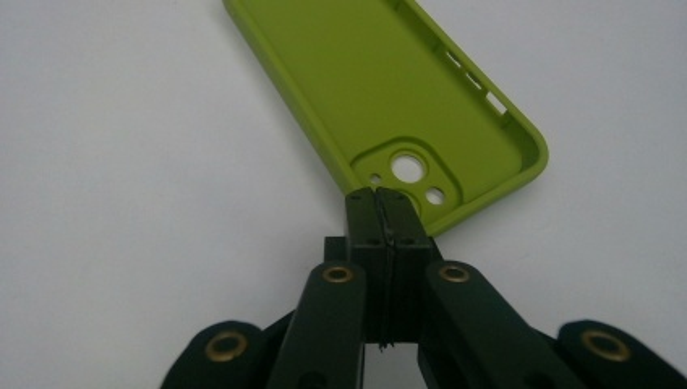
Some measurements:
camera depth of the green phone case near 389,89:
145 mm
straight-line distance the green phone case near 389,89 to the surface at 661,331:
128 mm
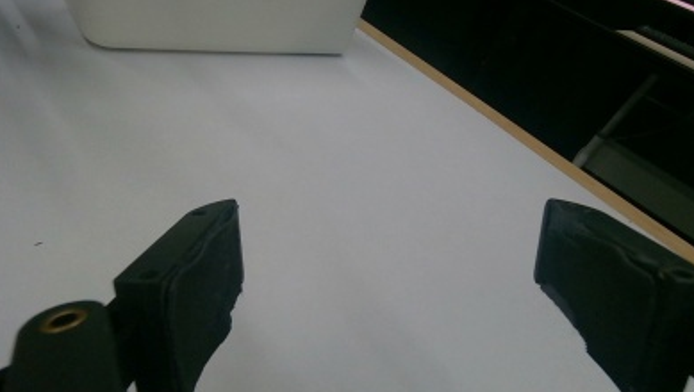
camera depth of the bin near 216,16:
339 mm
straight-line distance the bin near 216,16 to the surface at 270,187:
185 mm
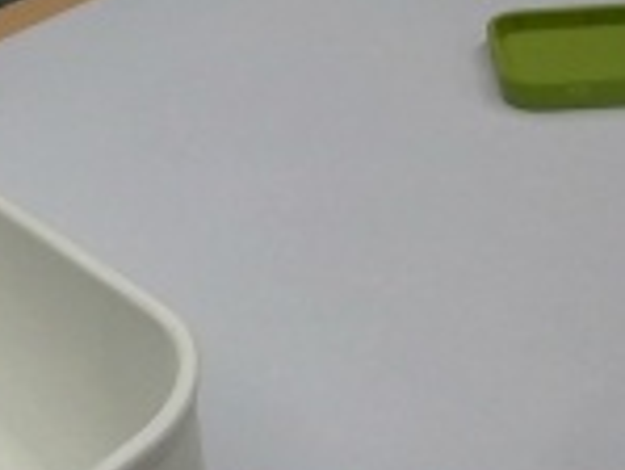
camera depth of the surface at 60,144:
394 mm
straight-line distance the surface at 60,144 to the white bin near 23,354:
209 mm
